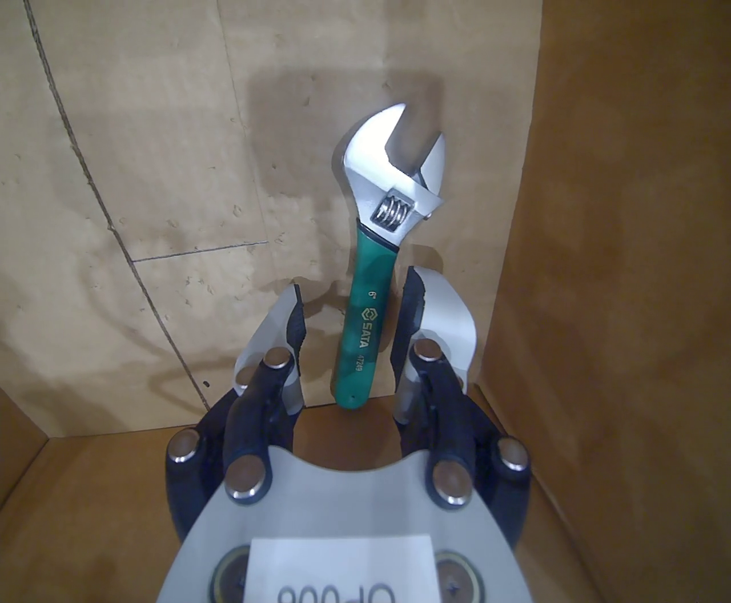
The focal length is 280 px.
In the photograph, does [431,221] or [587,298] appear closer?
[587,298]

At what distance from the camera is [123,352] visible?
0.140 meters

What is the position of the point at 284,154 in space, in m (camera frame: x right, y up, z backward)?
(-0.027, 0.052, -0.104)

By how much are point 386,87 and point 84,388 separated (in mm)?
217

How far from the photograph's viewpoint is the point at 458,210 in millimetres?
123

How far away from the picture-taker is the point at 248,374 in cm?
8.6

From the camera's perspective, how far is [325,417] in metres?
0.169

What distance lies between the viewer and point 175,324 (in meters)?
0.136

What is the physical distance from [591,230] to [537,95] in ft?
0.193

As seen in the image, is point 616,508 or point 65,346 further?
point 65,346

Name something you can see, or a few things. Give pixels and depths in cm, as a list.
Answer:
- cardboard box (599,227): 8.4 cm
- adjustable wrench (373,257): 11.8 cm

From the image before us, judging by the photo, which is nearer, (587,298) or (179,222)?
(587,298)

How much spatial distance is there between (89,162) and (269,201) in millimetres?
68

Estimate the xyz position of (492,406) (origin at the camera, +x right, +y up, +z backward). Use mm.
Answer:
(84, -70, -162)

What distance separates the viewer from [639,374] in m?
0.075

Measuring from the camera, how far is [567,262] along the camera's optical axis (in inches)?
3.86

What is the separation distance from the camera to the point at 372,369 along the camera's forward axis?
5.81 inches

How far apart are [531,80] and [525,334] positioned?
0.108m
